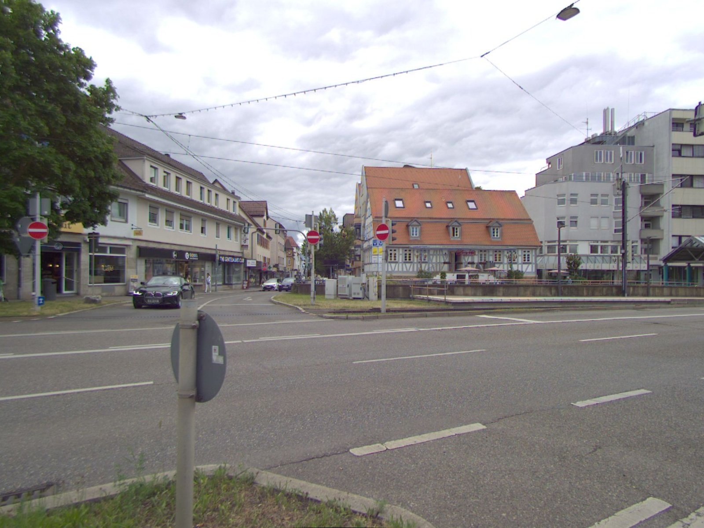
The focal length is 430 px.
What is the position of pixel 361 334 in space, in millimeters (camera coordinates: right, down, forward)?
(214, 1555, 9963)

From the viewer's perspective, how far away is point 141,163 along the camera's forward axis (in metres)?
30.5

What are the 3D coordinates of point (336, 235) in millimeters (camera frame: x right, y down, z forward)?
(-2058, -3720, 58513)

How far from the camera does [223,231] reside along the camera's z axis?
44.1 meters

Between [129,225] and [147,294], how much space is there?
13.7 m

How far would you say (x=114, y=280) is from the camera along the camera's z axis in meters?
27.7

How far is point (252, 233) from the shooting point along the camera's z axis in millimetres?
57460

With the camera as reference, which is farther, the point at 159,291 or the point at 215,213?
the point at 215,213

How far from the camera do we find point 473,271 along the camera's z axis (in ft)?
139

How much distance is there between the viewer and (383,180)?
64.3 m

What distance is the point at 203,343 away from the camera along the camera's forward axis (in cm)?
862

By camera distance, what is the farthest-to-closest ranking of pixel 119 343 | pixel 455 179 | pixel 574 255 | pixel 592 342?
pixel 455 179
pixel 574 255
pixel 592 342
pixel 119 343

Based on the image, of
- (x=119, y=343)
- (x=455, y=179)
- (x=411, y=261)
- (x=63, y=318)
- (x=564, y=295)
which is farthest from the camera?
(x=455, y=179)

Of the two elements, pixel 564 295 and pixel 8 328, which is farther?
pixel 564 295

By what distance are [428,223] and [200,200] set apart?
24191 millimetres

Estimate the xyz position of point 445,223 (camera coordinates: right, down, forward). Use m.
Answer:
(10.44, -4.29, 48.59)

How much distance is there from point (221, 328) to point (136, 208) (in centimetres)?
2262

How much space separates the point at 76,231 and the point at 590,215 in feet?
189

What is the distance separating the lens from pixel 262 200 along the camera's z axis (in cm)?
6634

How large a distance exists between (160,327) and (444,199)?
146 ft

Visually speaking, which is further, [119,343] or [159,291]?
[159,291]

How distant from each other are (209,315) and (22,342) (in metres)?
5.85

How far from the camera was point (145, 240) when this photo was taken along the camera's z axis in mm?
30607
